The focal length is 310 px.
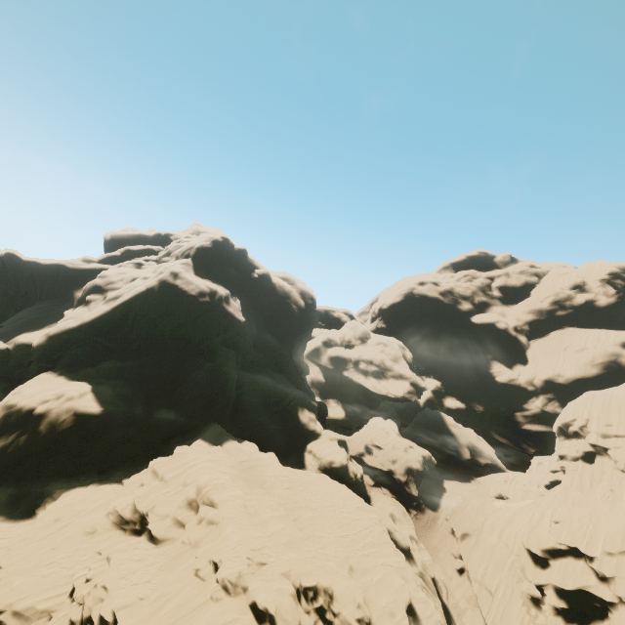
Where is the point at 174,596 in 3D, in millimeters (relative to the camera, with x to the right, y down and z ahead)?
(-7586, 15575, 17156)

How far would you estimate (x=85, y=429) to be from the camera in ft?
98.7

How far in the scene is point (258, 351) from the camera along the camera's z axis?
56500mm

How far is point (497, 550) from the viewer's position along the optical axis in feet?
130

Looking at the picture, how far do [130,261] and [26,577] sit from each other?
45.3 meters

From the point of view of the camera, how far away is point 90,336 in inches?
1540

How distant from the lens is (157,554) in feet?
66.3

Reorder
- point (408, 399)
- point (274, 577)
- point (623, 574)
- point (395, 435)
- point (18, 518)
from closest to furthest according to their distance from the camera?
point (274, 577) → point (18, 518) → point (623, 574) → point (395, 435) → point (408, 399)

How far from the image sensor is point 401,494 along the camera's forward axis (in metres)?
54.1

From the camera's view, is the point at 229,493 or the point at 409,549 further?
the point at 409,549

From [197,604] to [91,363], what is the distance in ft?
99.9

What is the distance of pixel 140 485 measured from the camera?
84.5 feet

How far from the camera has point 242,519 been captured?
904 inches

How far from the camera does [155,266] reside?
54.0m

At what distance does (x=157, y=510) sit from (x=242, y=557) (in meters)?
7.92

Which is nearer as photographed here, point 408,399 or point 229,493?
point 229,493

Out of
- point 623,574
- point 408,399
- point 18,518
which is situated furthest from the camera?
point 408,399

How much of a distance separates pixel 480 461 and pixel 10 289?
95.9 meters

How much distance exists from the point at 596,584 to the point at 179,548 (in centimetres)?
3935

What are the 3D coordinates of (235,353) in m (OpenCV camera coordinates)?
(-12.27, 6.48, 50.00)

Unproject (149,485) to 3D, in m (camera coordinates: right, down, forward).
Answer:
(-13.28, 14.16, 25.53)

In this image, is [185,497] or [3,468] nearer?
[185,497]

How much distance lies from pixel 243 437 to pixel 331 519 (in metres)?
17.7
